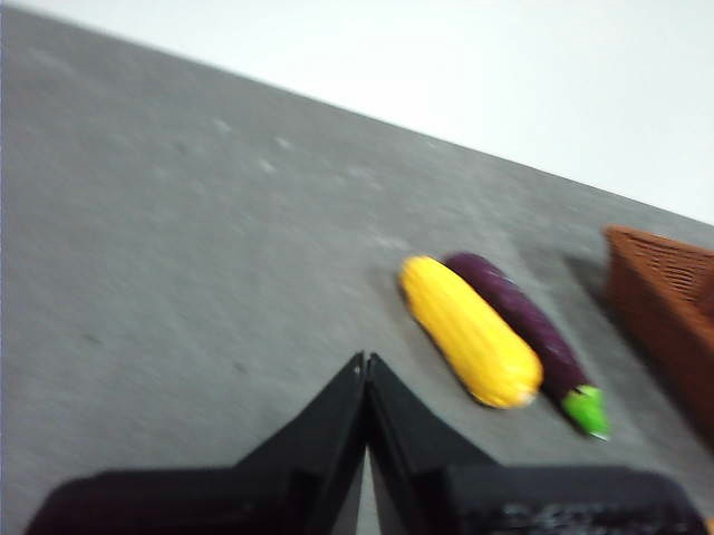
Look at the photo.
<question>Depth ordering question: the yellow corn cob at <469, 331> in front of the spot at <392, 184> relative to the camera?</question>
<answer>yes</answer>
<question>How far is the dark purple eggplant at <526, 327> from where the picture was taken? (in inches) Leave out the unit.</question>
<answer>13.9</answer>
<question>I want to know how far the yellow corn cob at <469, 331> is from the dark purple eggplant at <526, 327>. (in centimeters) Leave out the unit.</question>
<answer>5.4</answer>
